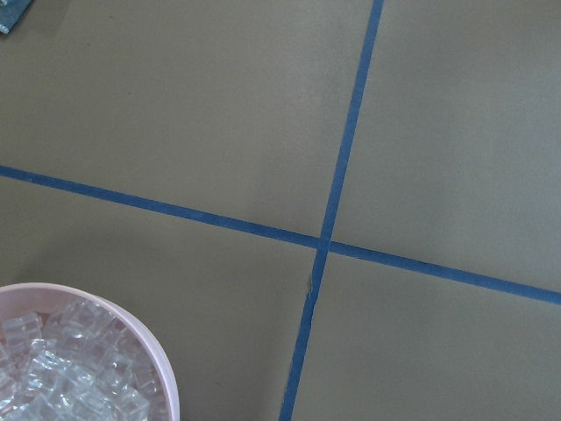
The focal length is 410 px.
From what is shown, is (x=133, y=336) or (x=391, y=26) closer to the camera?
(x=133, y=336)

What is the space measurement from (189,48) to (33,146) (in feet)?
0.595

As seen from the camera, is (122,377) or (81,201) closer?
(122,377)

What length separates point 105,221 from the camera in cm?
38.3

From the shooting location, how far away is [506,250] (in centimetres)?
36.1

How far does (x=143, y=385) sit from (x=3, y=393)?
0.363ft

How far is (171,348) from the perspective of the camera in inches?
14.21

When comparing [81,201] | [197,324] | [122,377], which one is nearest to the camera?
[122,377]

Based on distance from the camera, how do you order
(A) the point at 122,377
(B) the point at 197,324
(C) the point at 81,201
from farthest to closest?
(C) the point at 81,201 → (B) the point at 197,324 → (A) the point at 122,377

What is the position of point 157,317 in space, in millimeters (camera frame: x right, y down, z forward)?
(-112, 98, 366)

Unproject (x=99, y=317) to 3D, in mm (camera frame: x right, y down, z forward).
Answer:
(-139, 83, 308)

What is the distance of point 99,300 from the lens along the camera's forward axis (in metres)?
0.275

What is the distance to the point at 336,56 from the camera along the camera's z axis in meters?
0.397

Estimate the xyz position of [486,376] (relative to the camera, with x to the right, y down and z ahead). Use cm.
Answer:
(17.5, 14.3, 34.5)

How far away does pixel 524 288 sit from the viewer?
0.355 meters

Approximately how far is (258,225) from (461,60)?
9.94 inches

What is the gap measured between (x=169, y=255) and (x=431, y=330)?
243 mm

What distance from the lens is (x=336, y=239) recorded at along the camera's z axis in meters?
0.370

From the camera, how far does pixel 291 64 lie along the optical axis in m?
0.398

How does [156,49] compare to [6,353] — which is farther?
[156,49]

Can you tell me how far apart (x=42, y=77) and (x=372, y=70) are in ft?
1.084

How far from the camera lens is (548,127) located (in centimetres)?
37.6

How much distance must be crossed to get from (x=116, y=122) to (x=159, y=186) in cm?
8.0
